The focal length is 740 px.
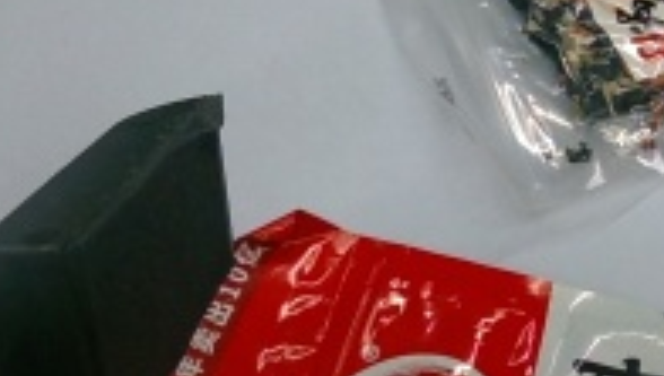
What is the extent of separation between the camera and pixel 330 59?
29.4cm

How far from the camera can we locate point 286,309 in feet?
0.744

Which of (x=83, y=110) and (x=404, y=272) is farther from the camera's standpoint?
(x=83, y=110)

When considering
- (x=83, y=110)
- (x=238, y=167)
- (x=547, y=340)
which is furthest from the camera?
(x=83, y=110)

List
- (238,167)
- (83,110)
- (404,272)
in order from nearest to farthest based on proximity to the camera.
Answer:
(404,272) → (238,167) → (83,110)

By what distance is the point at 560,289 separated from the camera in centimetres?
22.2

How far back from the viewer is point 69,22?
0.318 metres

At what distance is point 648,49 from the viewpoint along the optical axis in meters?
0.264

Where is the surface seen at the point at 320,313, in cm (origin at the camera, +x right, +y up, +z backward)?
(-0.3, -3.8, -22.5)

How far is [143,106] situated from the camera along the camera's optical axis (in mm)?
288

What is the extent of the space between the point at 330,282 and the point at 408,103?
0.267 feet

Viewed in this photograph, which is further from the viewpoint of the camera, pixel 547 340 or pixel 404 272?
pixel 404 272

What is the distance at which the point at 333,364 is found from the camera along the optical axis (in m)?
0.216

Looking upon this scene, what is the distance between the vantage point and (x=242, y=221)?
10.00 inches

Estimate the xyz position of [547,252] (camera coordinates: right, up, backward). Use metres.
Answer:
(0.071, -0.021, -0.236)

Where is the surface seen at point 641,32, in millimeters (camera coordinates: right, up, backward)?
(120, 61, -269)

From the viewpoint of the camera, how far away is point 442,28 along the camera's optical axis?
11.31 inches

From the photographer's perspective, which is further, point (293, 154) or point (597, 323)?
point (293, 154)

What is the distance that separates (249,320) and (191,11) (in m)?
0.147

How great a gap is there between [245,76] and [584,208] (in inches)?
5.42

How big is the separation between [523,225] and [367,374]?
0.074 metres

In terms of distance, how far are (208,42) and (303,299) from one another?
126 mm

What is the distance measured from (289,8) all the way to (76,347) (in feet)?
0.834
